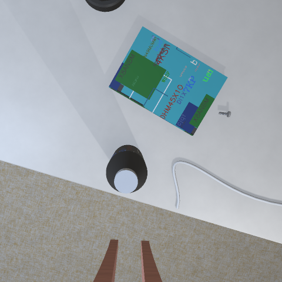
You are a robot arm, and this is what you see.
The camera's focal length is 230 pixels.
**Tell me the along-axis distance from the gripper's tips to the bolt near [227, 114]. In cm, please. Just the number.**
32.2

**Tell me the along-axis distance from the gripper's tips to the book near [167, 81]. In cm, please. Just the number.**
32.0

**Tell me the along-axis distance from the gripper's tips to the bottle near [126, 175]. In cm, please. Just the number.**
15.1

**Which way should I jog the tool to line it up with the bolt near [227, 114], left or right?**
right

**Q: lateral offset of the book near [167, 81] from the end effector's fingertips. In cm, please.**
right 6.8

